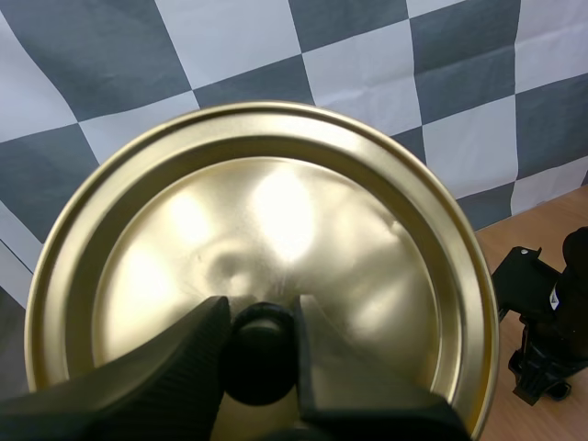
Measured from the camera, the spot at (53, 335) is 137 mm away.
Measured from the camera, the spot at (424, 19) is 486 mm away.
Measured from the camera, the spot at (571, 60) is 545 mm away.
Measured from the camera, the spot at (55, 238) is 138 mm away.
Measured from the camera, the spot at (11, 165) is 470 mm away.
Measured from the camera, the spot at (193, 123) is 147 mm away.
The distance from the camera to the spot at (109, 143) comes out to 478 mm.
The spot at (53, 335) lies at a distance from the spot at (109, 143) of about 405 mm.
